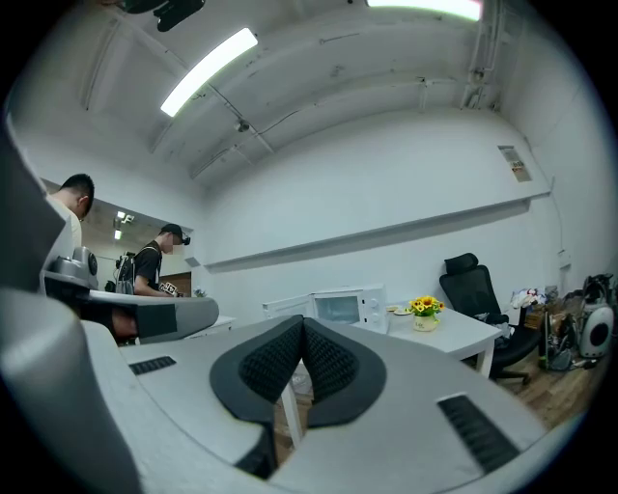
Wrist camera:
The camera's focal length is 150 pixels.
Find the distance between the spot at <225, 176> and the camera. about 7.9 feet
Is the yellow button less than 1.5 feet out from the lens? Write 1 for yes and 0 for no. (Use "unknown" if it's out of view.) unknown
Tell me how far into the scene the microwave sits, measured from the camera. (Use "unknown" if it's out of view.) about 3.5 feet
